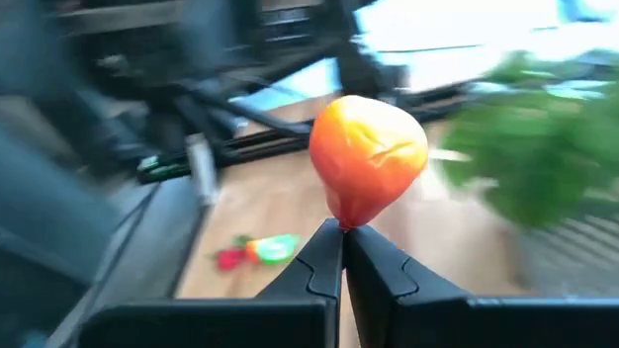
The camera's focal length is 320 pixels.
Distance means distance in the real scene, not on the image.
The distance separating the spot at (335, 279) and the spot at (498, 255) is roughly 40.4 cm.
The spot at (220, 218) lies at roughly 63.4 cm from the camera.
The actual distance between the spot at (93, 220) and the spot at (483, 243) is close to 235.8 cm.
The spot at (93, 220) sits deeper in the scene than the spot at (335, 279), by 203.0 cm.
